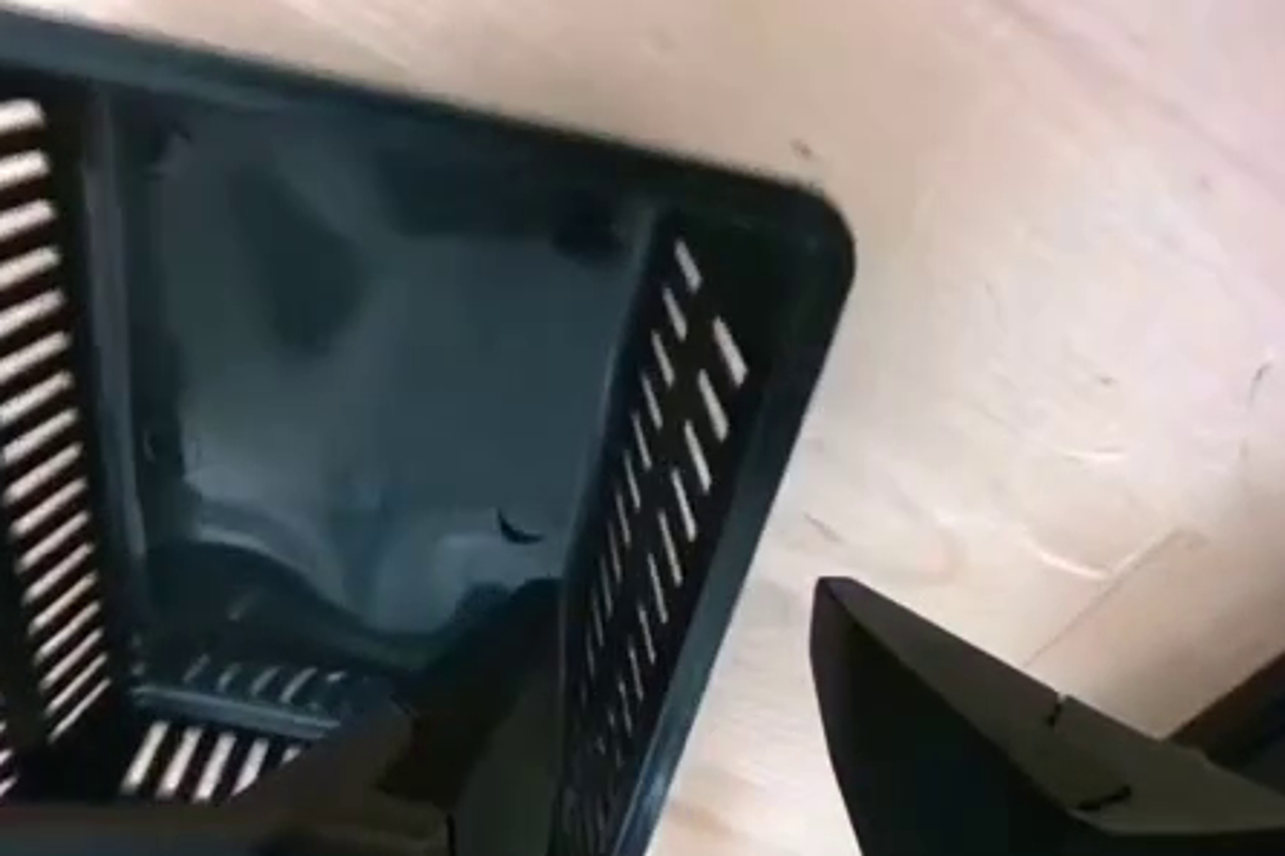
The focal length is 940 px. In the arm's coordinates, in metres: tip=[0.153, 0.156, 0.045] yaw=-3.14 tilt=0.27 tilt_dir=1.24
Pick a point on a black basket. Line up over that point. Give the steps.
Black basket: pixel (335, 425)
Where the gripper would land: (687, 594)
Offset right in the picture: about -0.060 m
Offset up in the picture: about -0.009 m (measured in the arm's xy plane; from this camera angle, the point appears above the landing spot)
Picture right, in the arm's axes = (cos(yaw), sin(yaw)) = (cos(-3.14), sin(-3.14)) = (-1.000, -0.002)
Picture up, in the arm's axes = (-sin(yaw), cos(yaw)) = (0.002, -1.000)
Move = offset right * picture right + offset up * picture up = -0.060 * (-1.000, -0.002) + (-0.009) * (0.002, -1.000) = (0.060, 0.009) m
New position = tip + move = (0.153, 0.156) + (0.060, 0.009) = (0.213, 0.165) m
Length of the move = sqrt(0.060^2 + 0.009^2) = 0.061 m
Lined up already (within 0.02 m)? 0.061 >= 0.02, so no
